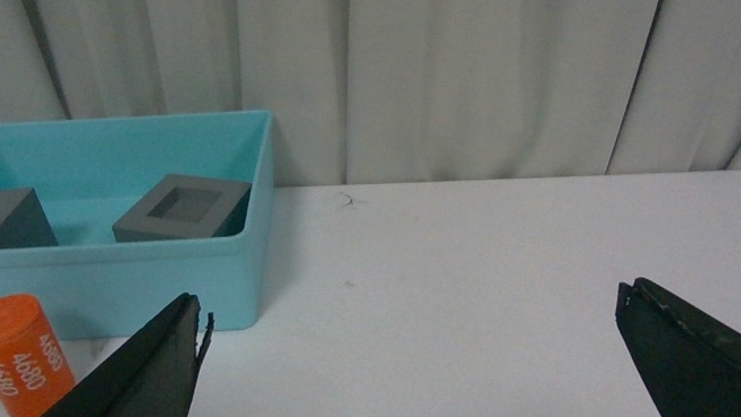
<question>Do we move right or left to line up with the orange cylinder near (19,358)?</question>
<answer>Left!</answer>
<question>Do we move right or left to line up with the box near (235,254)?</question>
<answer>Left!</answer>
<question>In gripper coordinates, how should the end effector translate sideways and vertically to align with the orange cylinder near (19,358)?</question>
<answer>224mm left; 201mm down.</answer>
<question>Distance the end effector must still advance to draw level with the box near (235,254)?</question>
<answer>232mm forward.</answer>
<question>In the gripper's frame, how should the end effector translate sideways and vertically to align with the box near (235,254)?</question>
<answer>92mm left; 172mm down.</answer>
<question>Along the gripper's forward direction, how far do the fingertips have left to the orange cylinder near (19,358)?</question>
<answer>Roughly 159mm.</answer>
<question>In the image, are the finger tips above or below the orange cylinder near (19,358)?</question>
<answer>Above.</answer>
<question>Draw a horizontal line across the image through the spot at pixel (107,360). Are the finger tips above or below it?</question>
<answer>Above.</answer>
